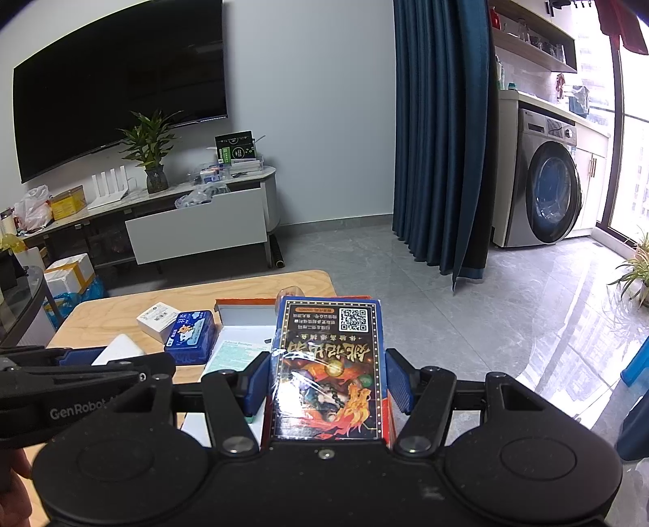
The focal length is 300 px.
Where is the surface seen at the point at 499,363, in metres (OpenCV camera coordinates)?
(0.564, 0.257, 0.849)

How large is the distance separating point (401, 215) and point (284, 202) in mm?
659

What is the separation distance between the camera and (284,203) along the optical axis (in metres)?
1.676

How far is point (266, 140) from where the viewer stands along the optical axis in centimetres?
145.3

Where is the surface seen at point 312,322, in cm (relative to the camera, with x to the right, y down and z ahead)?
(-0.7, 1.9, 14.7)

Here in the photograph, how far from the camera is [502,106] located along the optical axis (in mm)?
1195

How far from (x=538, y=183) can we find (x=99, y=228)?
7.200 feet

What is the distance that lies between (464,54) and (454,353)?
3.625ft

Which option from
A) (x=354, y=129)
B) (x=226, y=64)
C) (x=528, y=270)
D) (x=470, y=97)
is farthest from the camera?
(x=354, y=129)

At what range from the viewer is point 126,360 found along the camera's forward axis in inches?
5.14

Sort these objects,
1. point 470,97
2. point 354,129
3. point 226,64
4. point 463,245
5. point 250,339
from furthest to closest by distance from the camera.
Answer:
point 354,129 → point 226,64 → point 463,245 → point 470,97 → point 250,339

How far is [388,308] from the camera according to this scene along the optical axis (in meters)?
1.132

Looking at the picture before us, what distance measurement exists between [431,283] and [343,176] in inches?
31.79

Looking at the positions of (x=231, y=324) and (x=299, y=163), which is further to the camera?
(x=299, y=163)

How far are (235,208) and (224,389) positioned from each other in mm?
1166

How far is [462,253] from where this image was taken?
1.095m

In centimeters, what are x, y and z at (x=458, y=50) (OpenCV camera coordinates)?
(51.3, -90.9, 82.8)

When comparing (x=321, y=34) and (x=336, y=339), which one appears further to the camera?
(x=321, y=34)

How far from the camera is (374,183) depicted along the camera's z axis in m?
1.707

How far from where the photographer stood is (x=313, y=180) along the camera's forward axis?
1.631 m

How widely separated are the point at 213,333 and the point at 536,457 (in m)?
0.440

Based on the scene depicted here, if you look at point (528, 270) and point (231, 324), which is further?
point (528, 270)

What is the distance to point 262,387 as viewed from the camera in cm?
11.3
